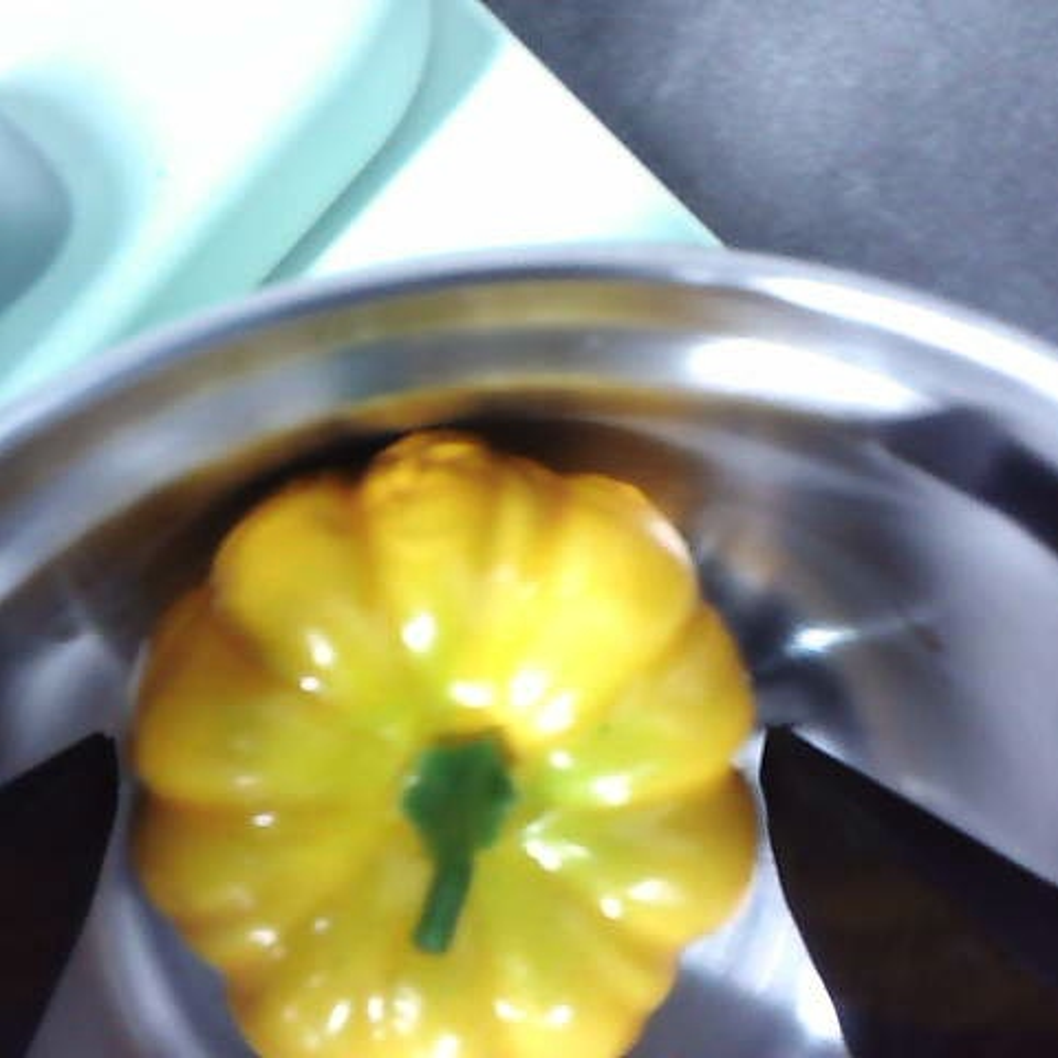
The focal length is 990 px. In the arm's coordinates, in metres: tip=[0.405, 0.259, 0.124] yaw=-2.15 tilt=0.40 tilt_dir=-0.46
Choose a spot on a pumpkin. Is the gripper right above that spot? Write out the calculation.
Pumpkin: at (455, 862)
Where the gripper would land: (446, 764)
Gap right in the image ≈ 0.002 m
Gap up in the image ≈ -0.005 m
Image right, in the arm's axes = (cos(yaw), sin(yaw)) = (cos(-2.15), sin(-2.15)) = (-0.547, -0.837)
Image up, in the arm's axes = (-sin(yaw), cos(yaw)) = (0.837, -0.547)
Move = gap right × image right + gap up × image up = 0.002 × (-0.547, -0.837) + (-0.005) × (0.837, -0.547) = (-0.005, 0.001) m
New position = tip + move = (0.405, 0.259) + (-0.005, 0.001) = (0.400, 0.260) m
Length of the move = √((-0.005)² + 0.001²) = 0.005 m
Lined up (within 0.02 m)? 0.005 < 0.02, so yes
